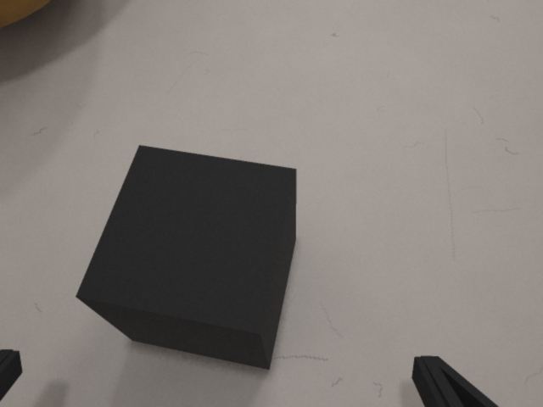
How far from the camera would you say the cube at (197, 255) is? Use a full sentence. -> The cube at (197, 255) has a depth from the camera of 11.3 centimeters.
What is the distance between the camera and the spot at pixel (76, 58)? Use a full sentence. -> The camera is separated from the spot at pixel (76, 58) by 20.8 centimeters.
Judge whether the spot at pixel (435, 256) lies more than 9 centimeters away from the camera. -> yes
